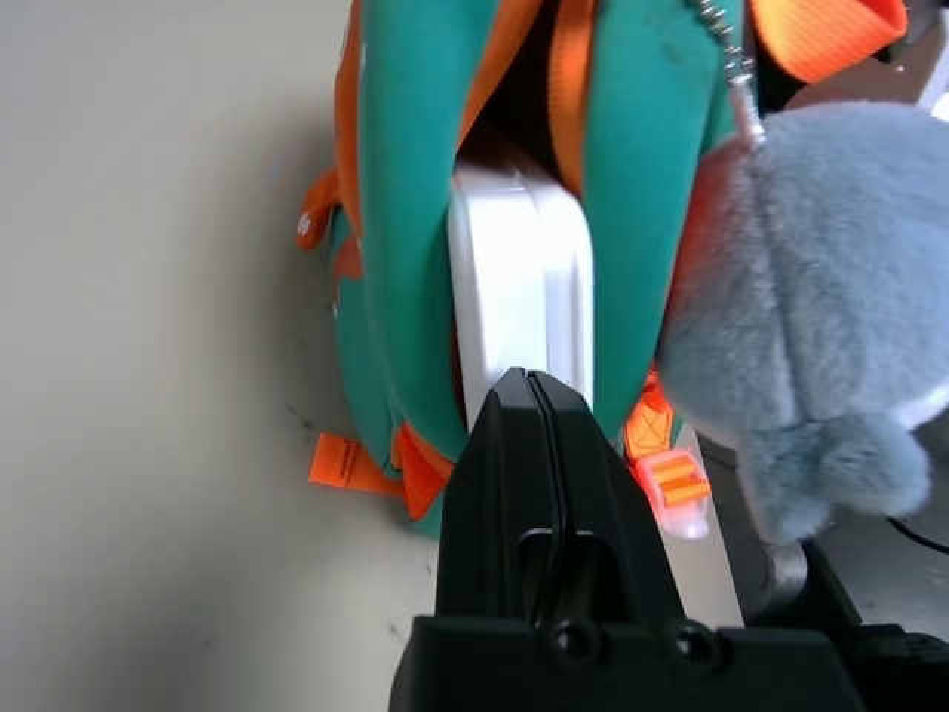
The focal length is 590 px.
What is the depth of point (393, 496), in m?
0.272
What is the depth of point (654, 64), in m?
0.121
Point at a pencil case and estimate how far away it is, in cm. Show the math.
Pixel: (522, 284)
Opposite edges: (455, 298), (592, 286)
Size in the image = sqrt((592 - 455)^2 + (298 - 286)^2) = 138 px
Physical size: about 3.2 cm
Distance from the camera = focal length * physical size / size in the image = 590 * 3.2 / 138 = 13.7 cm
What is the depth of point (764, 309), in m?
0.122
